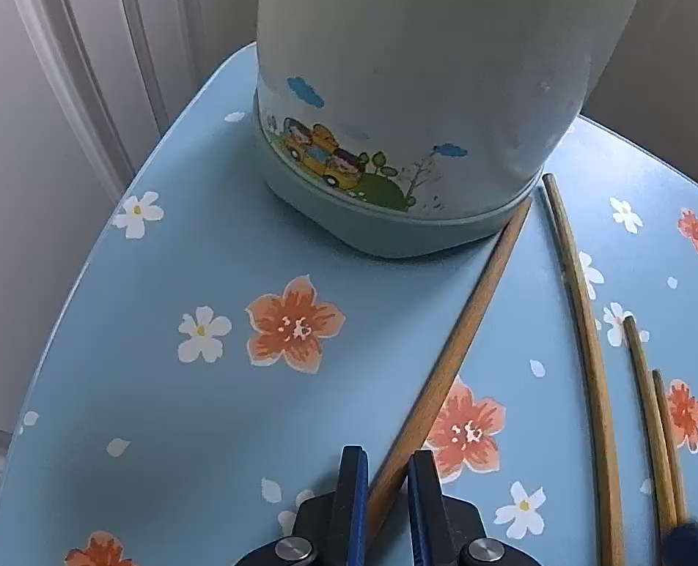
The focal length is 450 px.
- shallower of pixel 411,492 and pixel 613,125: pixel 411,492
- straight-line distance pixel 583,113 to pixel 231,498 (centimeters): 83
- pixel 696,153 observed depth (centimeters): 64
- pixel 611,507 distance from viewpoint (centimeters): 11
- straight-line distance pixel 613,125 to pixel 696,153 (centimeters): 17
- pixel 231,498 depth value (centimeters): 11
